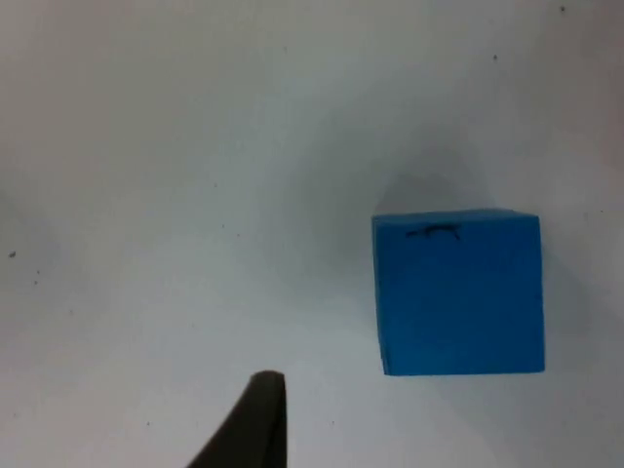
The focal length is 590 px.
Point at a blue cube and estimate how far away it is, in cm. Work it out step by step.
Pixel: (459, 293)
Opposite edges: (375, 296), (542, 290)
Size in pixels = √((542 - 375)² + (296 - 290)²) = 167 px
True size ≈ 5.1 cm
Depth = focal length · true size / size in pixels = 590 · 5.1 / 167 = 18.0 cm
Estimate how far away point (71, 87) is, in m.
0.237
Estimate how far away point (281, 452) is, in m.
0.105
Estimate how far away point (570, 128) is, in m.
0.226
